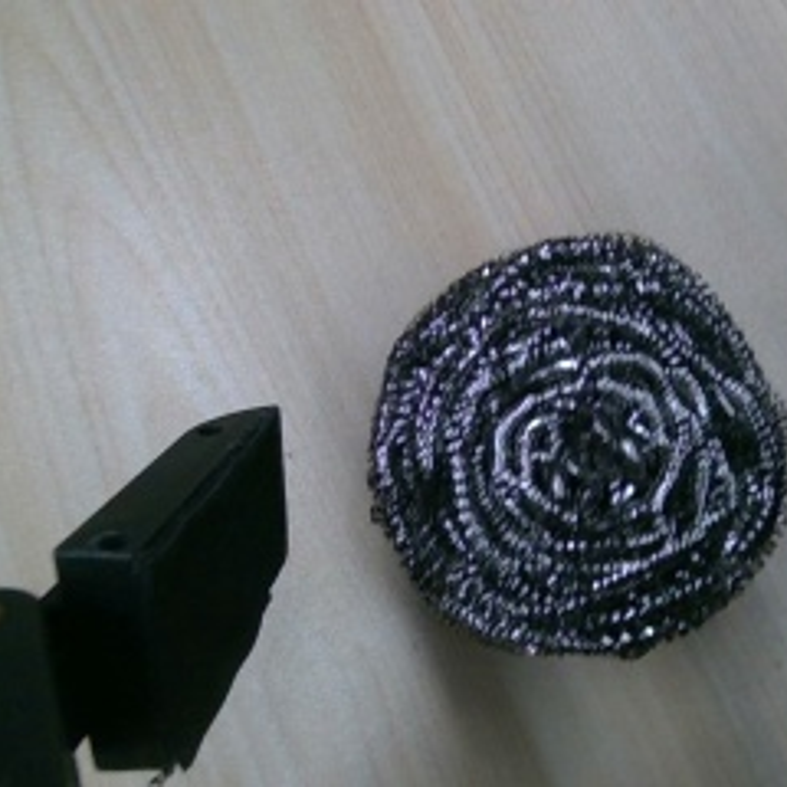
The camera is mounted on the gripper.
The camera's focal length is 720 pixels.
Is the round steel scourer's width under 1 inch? no
